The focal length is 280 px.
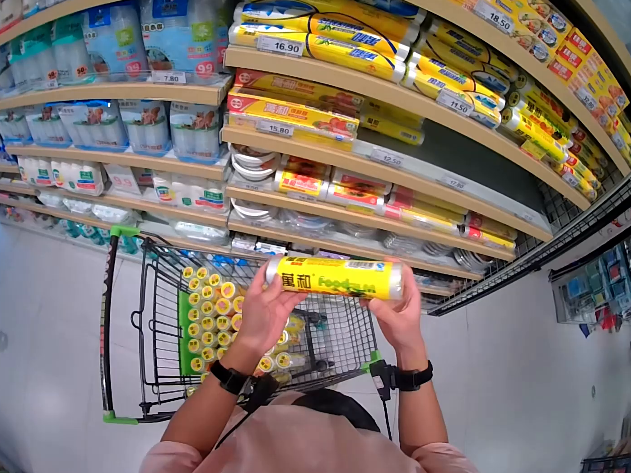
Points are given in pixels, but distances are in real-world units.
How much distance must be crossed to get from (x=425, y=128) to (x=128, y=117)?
0.864 m

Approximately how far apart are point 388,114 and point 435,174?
223mm

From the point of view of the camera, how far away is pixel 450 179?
2.299 feet

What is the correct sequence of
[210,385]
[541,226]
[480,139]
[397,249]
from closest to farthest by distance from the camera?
[210,385], [480,139], [541,226], [397,249]

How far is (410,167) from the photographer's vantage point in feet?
2.249

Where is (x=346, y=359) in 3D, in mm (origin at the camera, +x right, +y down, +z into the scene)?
(125, 497, 1050)

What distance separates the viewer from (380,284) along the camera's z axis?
0.363 metres

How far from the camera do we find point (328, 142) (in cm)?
67.1

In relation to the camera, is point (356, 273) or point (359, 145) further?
point (359, 145)

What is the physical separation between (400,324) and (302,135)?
19.39 inches

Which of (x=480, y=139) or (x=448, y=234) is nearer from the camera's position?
(x=480, y=139)

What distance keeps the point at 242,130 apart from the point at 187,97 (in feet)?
0.548

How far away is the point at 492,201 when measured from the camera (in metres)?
0.742

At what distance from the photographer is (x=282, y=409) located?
46.8 cm

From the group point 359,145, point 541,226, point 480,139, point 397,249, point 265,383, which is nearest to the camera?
point 265,383

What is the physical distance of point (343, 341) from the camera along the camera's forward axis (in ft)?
3.538

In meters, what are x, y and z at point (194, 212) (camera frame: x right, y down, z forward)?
(-0.471, -0.098, 1.012)

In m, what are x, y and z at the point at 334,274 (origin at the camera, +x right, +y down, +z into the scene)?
(0.027, 0.054, 0.391)

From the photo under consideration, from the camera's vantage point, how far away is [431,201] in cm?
87.4

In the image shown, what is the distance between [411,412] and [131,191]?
3.821ft

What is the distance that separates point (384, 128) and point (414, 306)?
0.539 metres

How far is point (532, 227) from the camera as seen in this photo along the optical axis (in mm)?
788

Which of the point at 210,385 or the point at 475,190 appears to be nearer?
the point at 210,385
